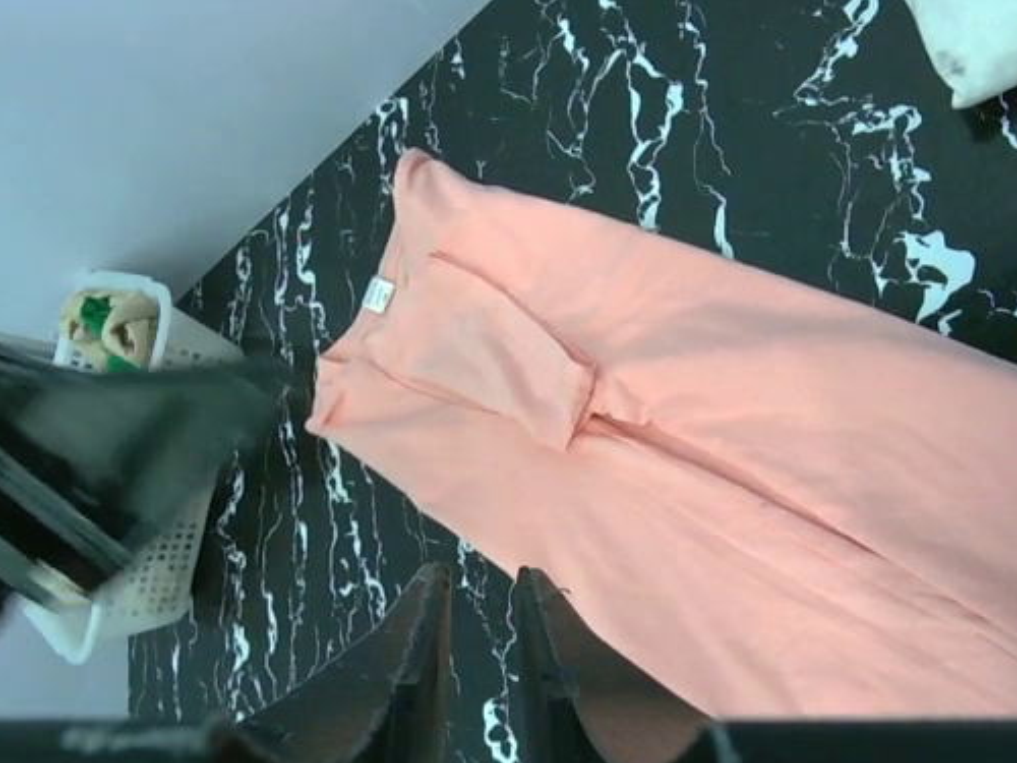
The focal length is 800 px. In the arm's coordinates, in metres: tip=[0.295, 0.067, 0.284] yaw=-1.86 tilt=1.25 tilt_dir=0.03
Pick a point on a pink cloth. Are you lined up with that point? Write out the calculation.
Pink cloth: at (804, 505)
Going straight down, the gripper lands at: (925, 635)
Gap right in the image ≈ -0.044 m
Gap up in the image ≈ 0.062 m
Image right, in the arm's axes = (cos(yaw), sin(yaw)) = (cos(-1.86), sin(-1.86)) = (-0.285, -0.958)
Image up, in the arm's axes = (-sin(yaw), cos(yaw)) = (0.958, -0.285)
Move = gap right × image right + gap up × image up = -0.044 × (-0.285, -0.958) + 0.062 × (0.958, -0.285) = (0.072, 0.024) m
Goal = tip + move = (0.295, 0.067) + (0.072, 0.024) = (0.367, 0.091) m
Distance to move = √(0.072² + 0.024²) = 0.076 m
Lined up (within 0.02 m)? 0.076 ≥ 0.02, so no
